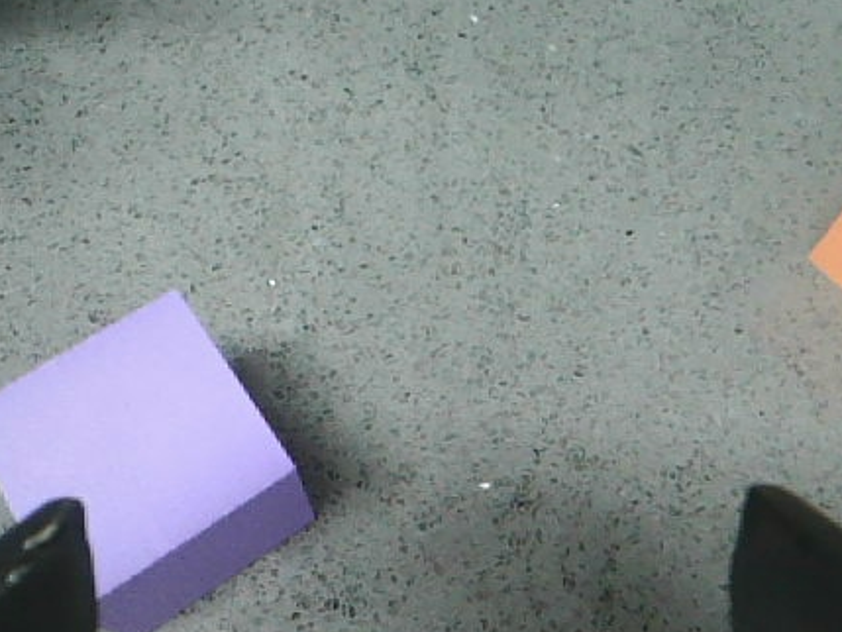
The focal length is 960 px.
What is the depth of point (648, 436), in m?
0.30
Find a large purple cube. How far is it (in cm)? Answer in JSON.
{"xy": [138, 422], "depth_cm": 24.0}
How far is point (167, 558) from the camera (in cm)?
23.1
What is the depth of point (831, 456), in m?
0.30
